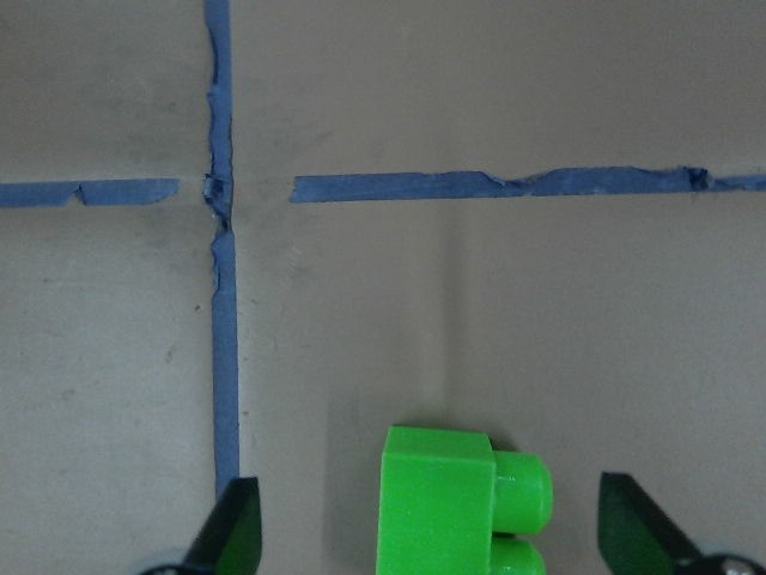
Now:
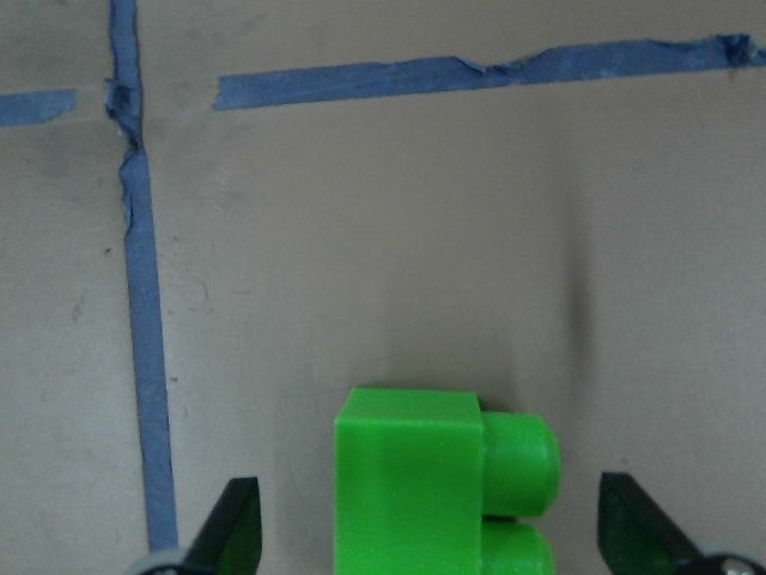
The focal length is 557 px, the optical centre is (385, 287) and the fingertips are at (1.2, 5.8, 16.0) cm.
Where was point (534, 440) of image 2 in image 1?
[533, 474]
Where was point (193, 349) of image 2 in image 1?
[262, 389]
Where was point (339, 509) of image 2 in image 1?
[381, 524]
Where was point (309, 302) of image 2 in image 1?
[358, 356]
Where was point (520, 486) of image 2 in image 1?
[521, 510]
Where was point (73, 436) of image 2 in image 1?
[159, 456]
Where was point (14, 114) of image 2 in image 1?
[128, 195]
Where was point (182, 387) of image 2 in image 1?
[252, 419]
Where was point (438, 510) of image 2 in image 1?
[459, 527]
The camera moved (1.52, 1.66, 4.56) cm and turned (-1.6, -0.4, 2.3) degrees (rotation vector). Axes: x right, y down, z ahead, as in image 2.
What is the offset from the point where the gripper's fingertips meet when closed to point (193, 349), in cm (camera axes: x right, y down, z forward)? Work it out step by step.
Same point in image 1: (262, 389)
Lens distortion: small
Without the rotation = (262, 389) rotated by (1.6, 0.4, -2.3) degrees = (271, 378)
Parallax in x = 271 - 193 = 78 px
Pixels from centre = 271 - 385 = -114 px
Depth = (focal length * move right - pixels from centre * move ahead) / parallax = (557 * 1.52 - (-114) * 4.56) / 78 = (846.64 - (-519.84)) / 78 = 1366.48 / 78 = 17.5 cm
Right of the camera = (x - centre x) * depth / focal length = (193 - 385) * 17.5 / 557 = -6.0 cm
Down from the camera = (y - centre y) * depth / focal length = (349 - 287) * 17.5 / 557 = 1.9 cm
From the fingertips = (right, down, depth) - fingertips = (-6.0, 1.9, 17.5) - (1.2, 5.8, 16.0) = (-7.2, -3.9, 1.5) cm
Would the fingertips close on that exact spot? no
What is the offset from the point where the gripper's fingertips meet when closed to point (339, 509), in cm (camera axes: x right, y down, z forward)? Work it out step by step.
Same point in image 1: (381, 524)
Lens distortion: small
Without the rotation = (381, 524) rotated by (1.6, 0.4, -2.3) degrees = (394, 506)
Parallax in x = 394 - 339 = 55 px
Pixels from centre = 394 - 385 = 9 px
Depth = (focal length * move right - pixels from centre * move ahead) / parallax = (557 * 1.52 - 9 * 4.56) / 55 = (846.64 - 41.04) / 55 = 805.6 / 55 = 14.6 cm
Right of the camera = (x - centre x) * depth / focal length = (339 - 385) * 14.6 / 557 = -1.2 cm
Down from the camera = (y - centre y) * depth / focal length = (509 - 287) * 14.6 / 557 = 5.8 cm
From the fingertips = (right, down, depth) - fingertips = (-1.2, 5.8, 14.6) - (1.2, 5.8, 16.0) = (-2.4, 0.0, -1.4) cm
Would the fingertips close on that exact spot? maybe
